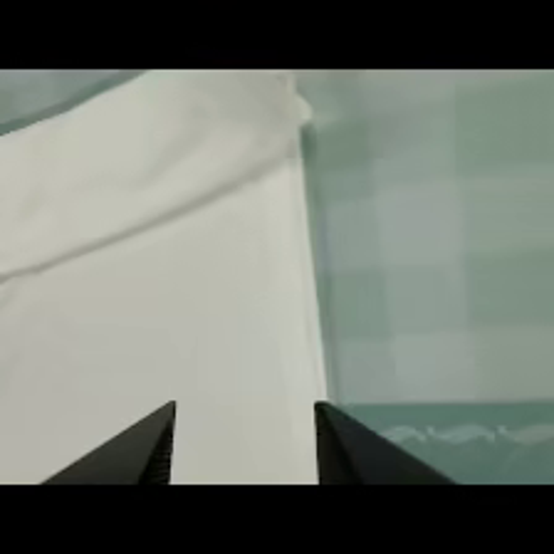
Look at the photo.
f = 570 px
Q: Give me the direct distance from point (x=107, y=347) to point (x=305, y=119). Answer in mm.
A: 216 mm
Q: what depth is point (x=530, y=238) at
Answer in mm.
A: 265 mm
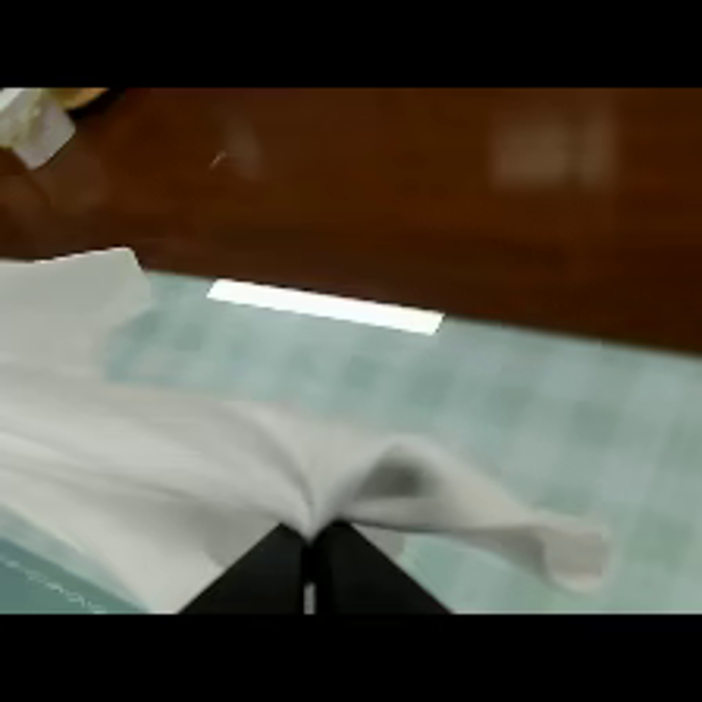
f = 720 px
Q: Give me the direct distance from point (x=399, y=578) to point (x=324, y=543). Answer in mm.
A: 27 mm
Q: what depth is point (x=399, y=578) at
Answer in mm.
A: 149 mm
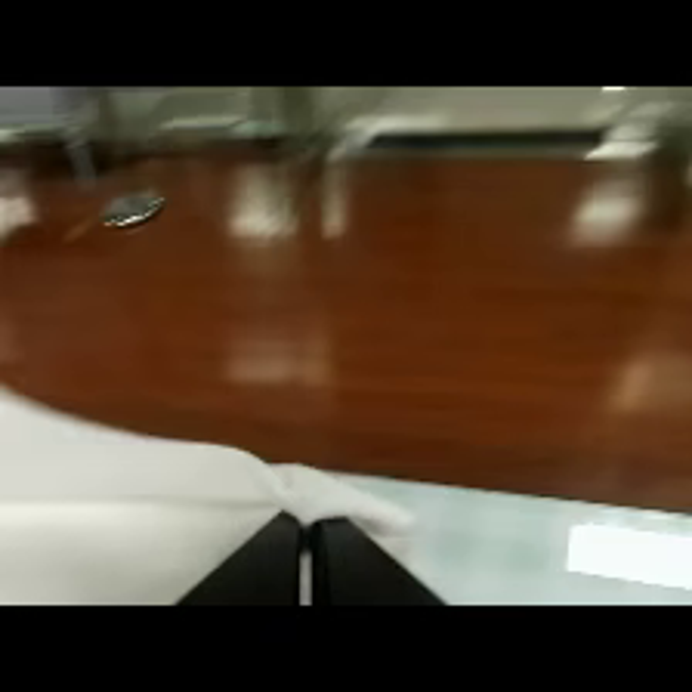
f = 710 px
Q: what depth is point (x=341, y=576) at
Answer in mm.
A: 146 mm
